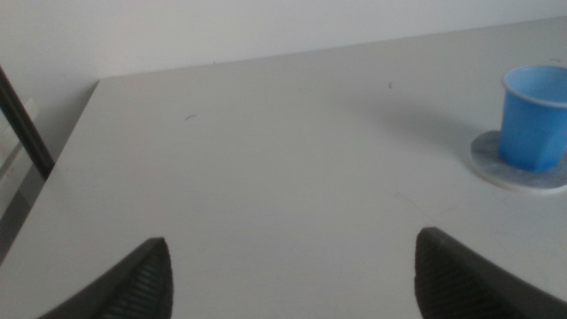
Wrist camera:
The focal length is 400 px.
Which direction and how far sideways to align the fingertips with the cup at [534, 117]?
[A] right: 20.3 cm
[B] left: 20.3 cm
[A]
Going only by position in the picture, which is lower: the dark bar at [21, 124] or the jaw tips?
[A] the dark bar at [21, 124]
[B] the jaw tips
[B]
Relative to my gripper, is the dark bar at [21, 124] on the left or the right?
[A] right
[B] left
[B]
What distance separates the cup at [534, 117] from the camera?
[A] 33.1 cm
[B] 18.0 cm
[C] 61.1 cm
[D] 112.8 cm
[A]
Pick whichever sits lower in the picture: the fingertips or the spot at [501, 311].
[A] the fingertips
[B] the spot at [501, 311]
[B]
